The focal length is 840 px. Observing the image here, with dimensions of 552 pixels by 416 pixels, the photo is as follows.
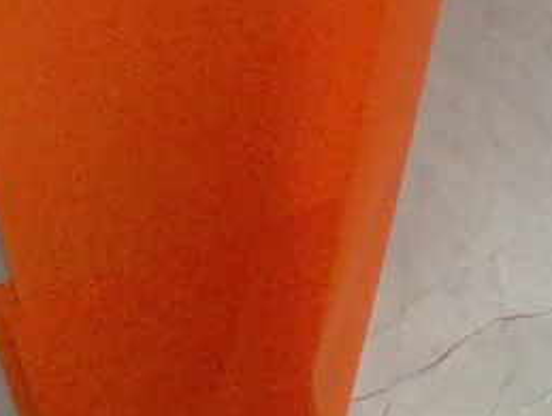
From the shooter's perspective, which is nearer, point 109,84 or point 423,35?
point 109,84

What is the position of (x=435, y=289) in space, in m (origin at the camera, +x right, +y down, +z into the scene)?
(0.023, 0.012, 0.119)

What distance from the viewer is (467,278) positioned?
0.122 meters

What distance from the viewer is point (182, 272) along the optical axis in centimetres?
10.5

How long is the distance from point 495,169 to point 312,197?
32 millimetres

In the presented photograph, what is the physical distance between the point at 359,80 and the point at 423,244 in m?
0.025

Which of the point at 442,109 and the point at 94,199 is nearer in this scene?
the point at 94,199

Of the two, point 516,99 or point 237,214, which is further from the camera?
point 516,99

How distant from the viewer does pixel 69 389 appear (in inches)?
3.82

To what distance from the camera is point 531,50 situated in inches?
5.28

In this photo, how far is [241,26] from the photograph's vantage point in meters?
0.113

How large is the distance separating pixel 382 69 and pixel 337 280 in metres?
0.032

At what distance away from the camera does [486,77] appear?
0.425 feet

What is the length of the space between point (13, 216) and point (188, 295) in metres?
0.023

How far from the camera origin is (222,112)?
110mm

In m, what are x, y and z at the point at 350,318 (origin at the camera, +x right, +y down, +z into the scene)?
(0.010, 0.015, 0.113)

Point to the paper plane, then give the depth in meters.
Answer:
(201, 54), 0.110 meters

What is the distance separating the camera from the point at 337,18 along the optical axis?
4.71 inches
